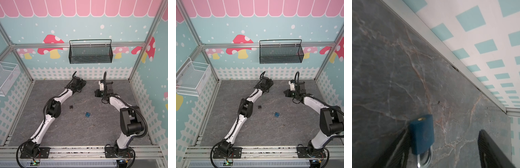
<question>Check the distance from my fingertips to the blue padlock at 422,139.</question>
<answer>roughly 0.019 metres</answer>
